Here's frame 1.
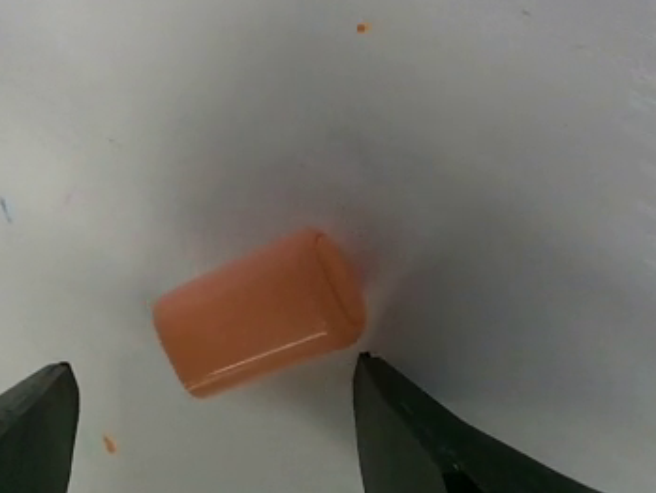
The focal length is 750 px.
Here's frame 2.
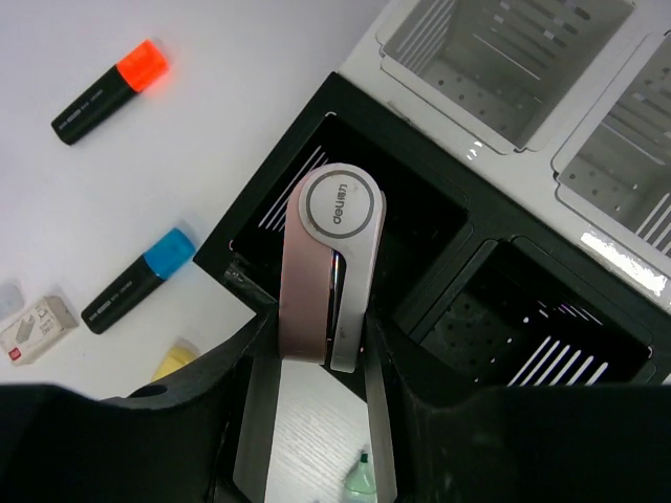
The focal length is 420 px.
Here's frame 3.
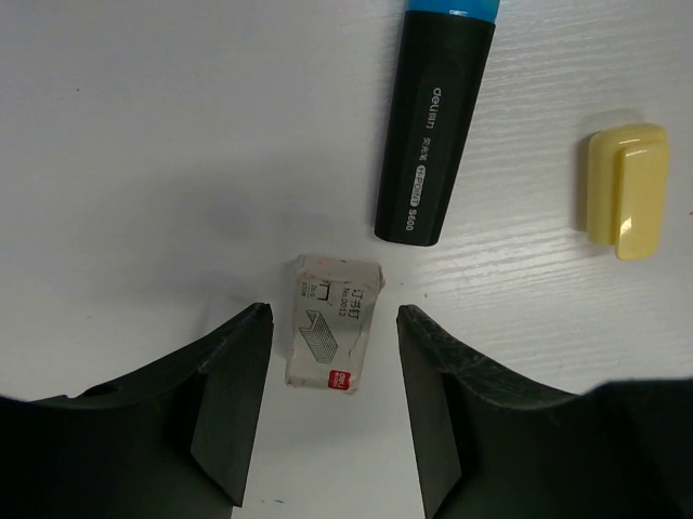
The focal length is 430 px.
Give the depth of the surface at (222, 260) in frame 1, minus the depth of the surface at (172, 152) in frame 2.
-6 in.
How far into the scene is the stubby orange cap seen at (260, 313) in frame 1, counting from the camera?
6 in.
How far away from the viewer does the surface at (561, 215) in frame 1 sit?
5 in.
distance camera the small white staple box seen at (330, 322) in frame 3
6 in.
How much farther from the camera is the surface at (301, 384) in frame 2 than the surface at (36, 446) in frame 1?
8 in.
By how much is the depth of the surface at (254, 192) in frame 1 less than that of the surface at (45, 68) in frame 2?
7 in.
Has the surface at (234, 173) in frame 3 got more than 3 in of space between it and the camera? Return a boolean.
True
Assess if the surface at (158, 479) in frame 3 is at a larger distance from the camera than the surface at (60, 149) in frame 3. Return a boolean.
False
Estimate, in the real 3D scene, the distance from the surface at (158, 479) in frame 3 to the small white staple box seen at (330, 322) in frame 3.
4 in.
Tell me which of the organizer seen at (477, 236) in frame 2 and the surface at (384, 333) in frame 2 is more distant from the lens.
The organizer seen at (477, 236) in frame 2.
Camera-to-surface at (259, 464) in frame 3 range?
8 in.
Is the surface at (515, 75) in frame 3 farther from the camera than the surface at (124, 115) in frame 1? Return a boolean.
False
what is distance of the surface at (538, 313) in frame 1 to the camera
5 in.
